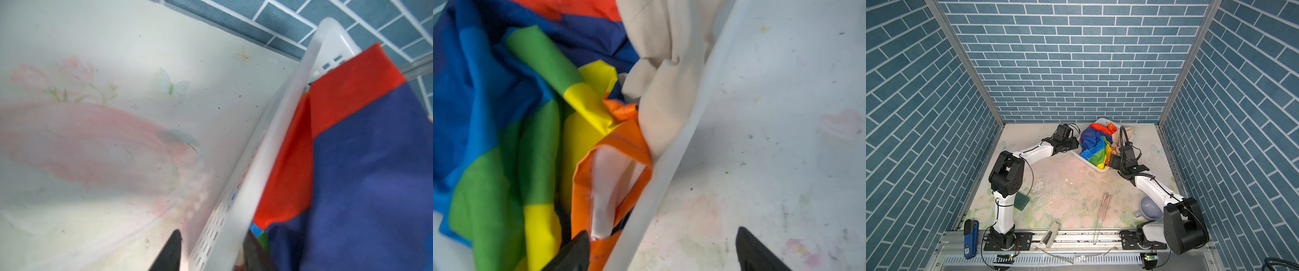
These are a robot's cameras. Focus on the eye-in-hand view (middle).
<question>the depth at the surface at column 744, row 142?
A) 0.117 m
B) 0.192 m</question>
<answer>B</answer>
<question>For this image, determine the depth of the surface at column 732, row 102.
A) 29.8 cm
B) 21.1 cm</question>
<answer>B</answer>
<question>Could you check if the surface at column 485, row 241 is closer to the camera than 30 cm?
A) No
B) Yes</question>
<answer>B</answer>
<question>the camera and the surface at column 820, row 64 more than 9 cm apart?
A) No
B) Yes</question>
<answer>B</answer>
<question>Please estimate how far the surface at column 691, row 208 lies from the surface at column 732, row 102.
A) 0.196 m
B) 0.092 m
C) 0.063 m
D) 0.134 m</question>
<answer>D</answer>
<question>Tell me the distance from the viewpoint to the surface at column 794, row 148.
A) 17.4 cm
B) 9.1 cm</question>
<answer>A</answer>
